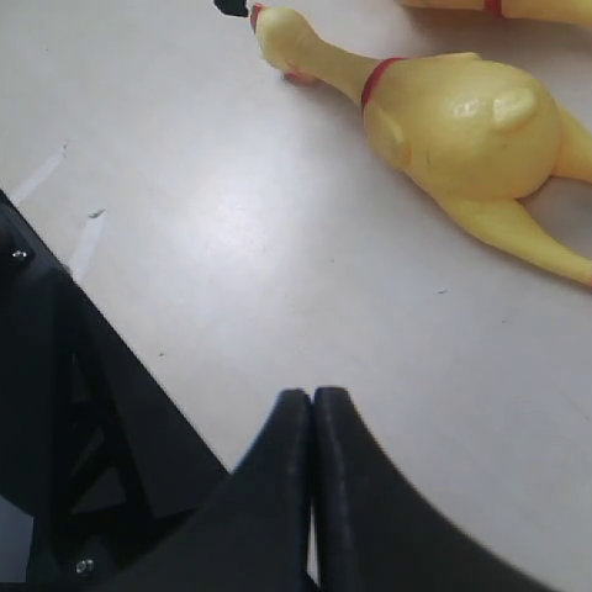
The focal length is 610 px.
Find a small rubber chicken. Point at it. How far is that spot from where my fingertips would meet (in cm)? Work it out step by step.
Where the fingertips would meet: pixel (309, 431), depth: about 12.0 cm
Small rubber chicken: pixel (471, 126), depth: about 33.1 cm
Ahead = object depth - fingertip depth = 33.1 - 12.0 = 21.1 cm
Right of the fingertips: about 8.7 cm
Down from the fingertips: about -11.0 cm
Straight-line distance = sqrt(ahead^2 + right^2 + down^2) = sqrt(21.1^2 + 8.7^2 + (-11.0)^2) = 25.3 cm
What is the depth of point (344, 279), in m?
0.399
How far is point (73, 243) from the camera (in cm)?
51.9
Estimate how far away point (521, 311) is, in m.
0.344
